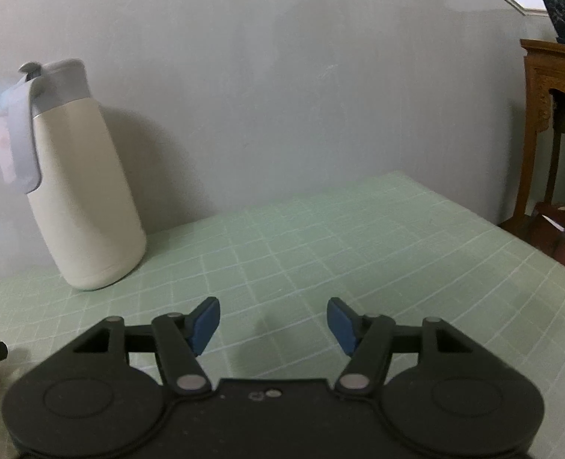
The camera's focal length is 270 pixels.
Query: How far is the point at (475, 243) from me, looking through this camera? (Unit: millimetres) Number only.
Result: 256
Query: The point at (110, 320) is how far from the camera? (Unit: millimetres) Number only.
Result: 80
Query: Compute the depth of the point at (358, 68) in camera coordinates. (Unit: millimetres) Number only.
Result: 391
